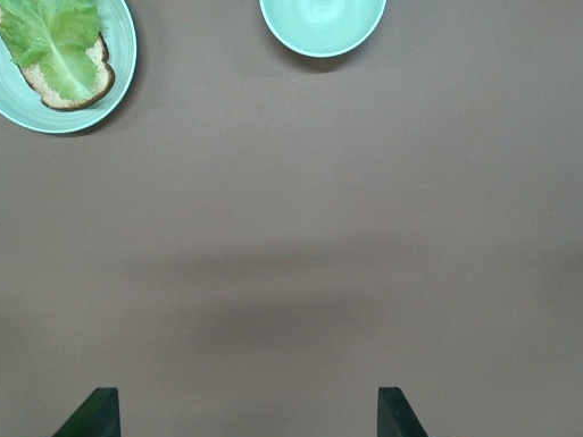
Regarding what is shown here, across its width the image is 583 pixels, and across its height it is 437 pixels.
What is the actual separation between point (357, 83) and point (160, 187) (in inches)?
10.67

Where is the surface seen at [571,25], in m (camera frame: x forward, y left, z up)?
(0.528, -0.326, 0.225)

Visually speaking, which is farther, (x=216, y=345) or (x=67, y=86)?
(x=216, y=345)

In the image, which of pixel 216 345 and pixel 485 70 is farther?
pixel 216 345

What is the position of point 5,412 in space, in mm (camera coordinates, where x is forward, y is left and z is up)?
(585, 397, -270)

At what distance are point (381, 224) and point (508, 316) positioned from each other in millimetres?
211

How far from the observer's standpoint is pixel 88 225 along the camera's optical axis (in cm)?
54.9

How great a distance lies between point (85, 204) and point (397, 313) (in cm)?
42.3

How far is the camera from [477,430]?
60.2cm

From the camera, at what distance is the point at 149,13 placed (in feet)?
1.690

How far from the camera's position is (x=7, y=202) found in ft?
1.781

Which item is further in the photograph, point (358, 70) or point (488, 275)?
point (488, 275)

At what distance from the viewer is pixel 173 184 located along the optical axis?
54.5 cm

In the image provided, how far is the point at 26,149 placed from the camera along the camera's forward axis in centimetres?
53.4

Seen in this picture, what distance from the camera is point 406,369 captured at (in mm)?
587

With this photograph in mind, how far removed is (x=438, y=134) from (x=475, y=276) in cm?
18.8

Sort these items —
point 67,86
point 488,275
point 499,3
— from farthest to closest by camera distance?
1. point 488,275
2. point 499,3
3. point 67,86

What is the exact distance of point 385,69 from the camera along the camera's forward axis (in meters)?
0.530

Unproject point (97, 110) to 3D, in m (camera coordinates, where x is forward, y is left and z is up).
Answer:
(0.518, 0.231, 0.128)

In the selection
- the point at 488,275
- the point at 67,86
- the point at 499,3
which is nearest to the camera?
the point at 67,86

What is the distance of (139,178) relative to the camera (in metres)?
0.543

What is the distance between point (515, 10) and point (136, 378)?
659mm

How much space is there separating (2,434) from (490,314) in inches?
27.06
